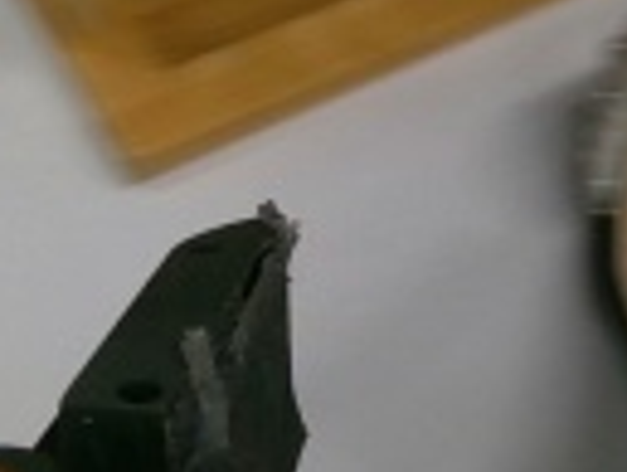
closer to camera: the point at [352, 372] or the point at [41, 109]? The point at [352, 372].
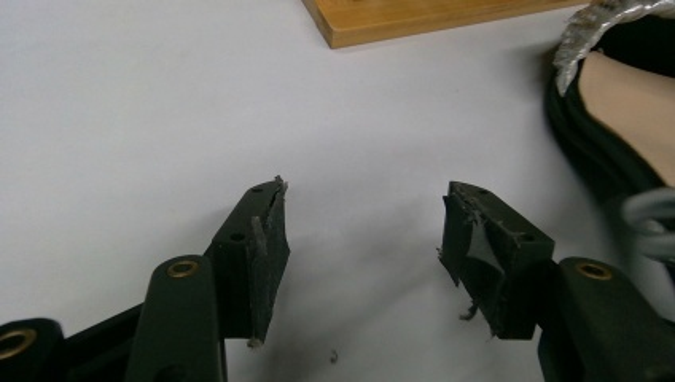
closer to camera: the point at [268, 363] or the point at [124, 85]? The point at [268, 363].
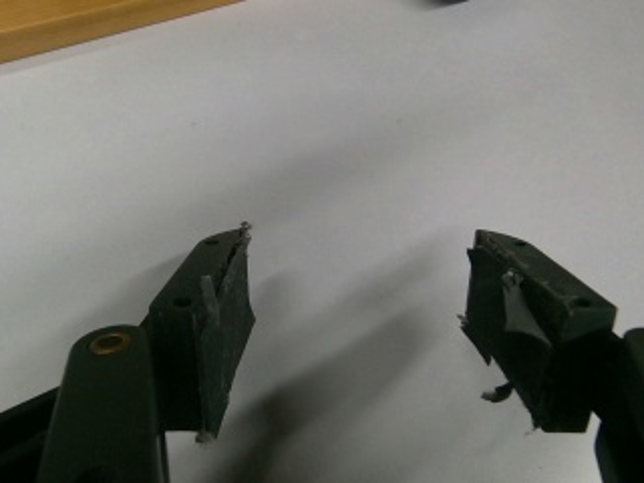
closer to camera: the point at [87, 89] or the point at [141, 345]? The point at [141, 345].
